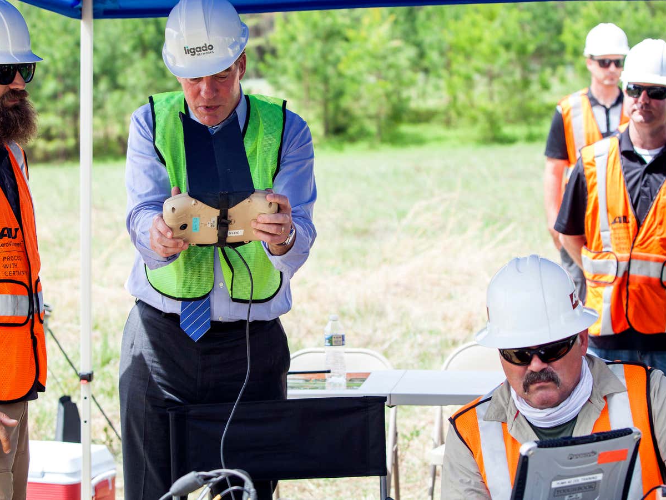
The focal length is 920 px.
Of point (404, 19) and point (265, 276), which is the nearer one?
point (265, 276)

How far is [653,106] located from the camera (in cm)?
438

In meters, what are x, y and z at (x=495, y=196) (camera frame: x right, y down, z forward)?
(2.64, -0.87, 15.16)

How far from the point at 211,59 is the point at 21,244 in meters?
0.89

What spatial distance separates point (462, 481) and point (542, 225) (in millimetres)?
10182

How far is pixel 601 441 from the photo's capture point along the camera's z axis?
6.88ft

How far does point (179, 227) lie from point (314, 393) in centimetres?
142

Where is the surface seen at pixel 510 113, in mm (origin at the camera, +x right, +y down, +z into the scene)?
(5331, -4105, 27949)

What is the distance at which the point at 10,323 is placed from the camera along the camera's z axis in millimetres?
3014

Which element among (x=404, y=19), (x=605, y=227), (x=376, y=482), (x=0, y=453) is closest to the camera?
(x=0, y=453)

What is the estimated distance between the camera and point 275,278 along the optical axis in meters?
3.30

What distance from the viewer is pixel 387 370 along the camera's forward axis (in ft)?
15.2

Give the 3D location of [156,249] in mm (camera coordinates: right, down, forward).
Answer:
(-563, -3, 2927)

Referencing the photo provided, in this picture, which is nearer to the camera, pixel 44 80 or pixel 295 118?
pixel 295 118

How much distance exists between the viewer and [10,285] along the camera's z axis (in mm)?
3010

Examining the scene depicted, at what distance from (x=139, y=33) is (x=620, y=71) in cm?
2445

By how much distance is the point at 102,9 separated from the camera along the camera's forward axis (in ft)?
12.3

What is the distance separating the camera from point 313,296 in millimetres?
9561

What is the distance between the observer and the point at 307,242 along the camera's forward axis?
10.3ft

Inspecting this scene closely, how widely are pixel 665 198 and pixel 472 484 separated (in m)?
2.21

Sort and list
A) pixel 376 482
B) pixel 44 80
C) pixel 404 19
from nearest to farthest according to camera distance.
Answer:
pixel 376 482, pixel 44 80, pixel 404 19

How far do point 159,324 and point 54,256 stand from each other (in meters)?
8.68

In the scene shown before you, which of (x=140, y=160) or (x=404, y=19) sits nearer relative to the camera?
(x=140, y=160)
